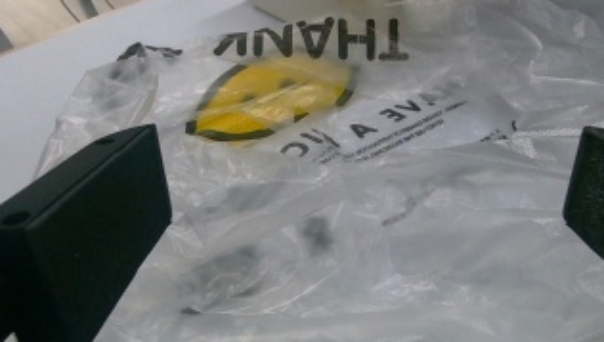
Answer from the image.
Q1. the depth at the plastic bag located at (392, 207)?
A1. The camera is 19.4 centimetres from the plastic bag located at (392, 207).

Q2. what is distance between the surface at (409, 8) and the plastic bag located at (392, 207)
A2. It comes to 13.8 centimetres.

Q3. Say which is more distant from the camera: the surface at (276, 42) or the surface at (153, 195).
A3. The surface at (276, 42) is further.

